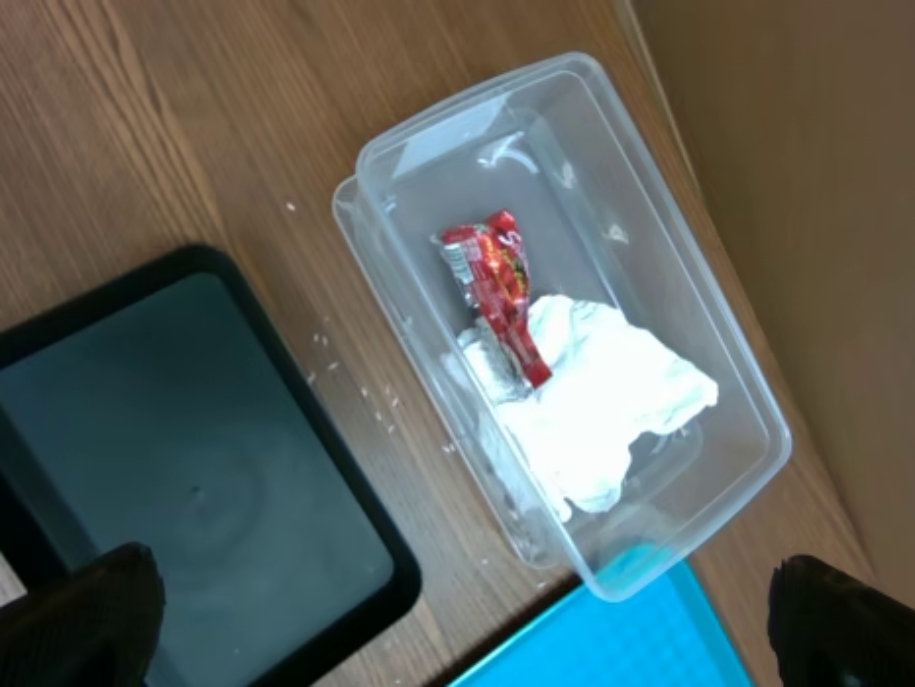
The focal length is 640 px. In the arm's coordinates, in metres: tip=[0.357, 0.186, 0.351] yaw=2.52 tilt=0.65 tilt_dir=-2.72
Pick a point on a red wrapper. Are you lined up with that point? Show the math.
Red wrapper: pixel (482, 246)
Spot straight below the gripper: (277, 451)
Gap right in the picture ~ 0.138 m
Gap up in the picture ~ 0.149 m
Picture right, in the arm's axes = (cos(yaw), sin(yaw)) = (cos(2.52), sin(2.52)) = (-0.813, 0.582)
Picture up, in the arm's axes = (-sin(yaw), cos(yaw)) = (-0.582, -0.813)
Move = gap right * picture right + gap up * picture up = 0.138 * (-0.813, 0.582) + 0.149 * (-0.582, -0.813) = (-0.199, -0.041) m
Goal = tip + move = (0.357, 0.186) + (-0.199, -0.041) = (0.158, 0.145) m
Length of the move = sqrt((-0.199)**2 + (-0.041)**2) = 0.203 m
Lined up (within 0.02 m)? 0.203 >= 0.02, so no
